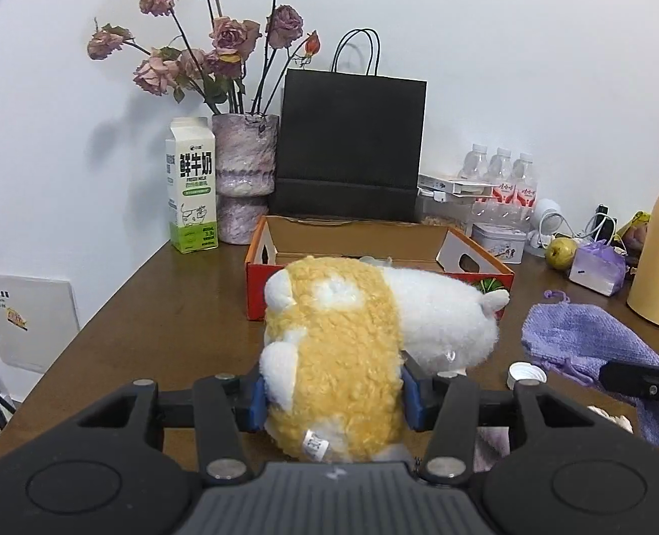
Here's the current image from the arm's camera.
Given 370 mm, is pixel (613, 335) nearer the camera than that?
Yes
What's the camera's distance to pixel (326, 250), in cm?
That's 63.4 cm.
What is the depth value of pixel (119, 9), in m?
About 0.588 m from the camera.
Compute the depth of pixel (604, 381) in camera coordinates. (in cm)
About 15.9 cm from the camera.
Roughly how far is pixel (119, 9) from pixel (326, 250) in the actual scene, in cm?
Best guess: 71.7 cm.
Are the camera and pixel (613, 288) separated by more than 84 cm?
No
